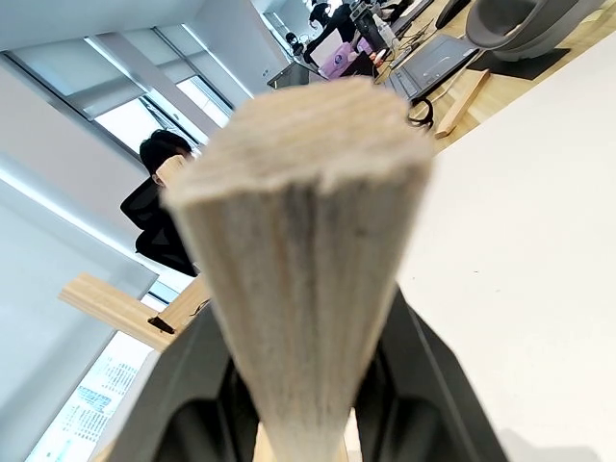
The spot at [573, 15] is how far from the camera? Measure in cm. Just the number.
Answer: 31.3
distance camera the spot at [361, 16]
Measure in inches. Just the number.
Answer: 44.4
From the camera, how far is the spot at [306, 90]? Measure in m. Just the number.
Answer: 0.063
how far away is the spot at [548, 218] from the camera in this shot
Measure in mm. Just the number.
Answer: 218
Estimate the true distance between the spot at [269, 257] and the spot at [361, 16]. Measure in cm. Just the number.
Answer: 141.8
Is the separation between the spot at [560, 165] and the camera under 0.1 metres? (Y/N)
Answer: N.
